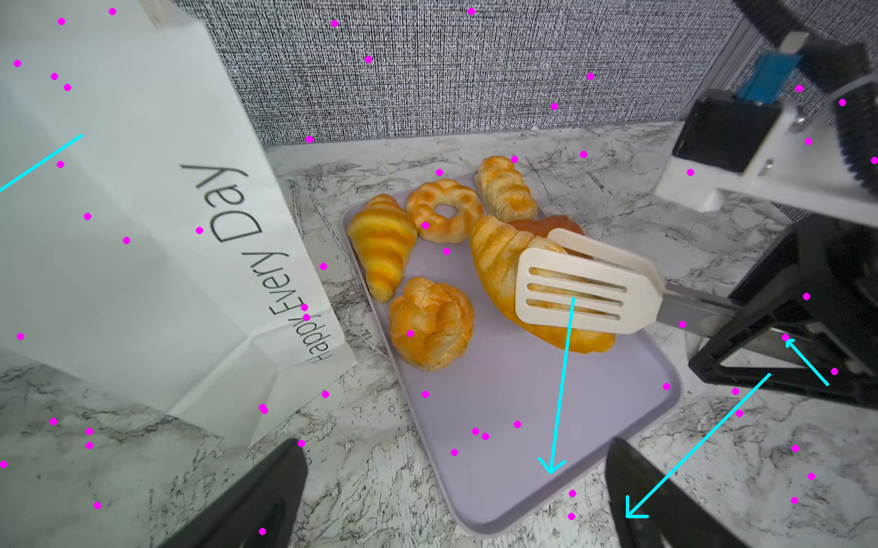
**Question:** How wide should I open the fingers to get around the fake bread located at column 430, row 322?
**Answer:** Approx. 8.4 centimeters

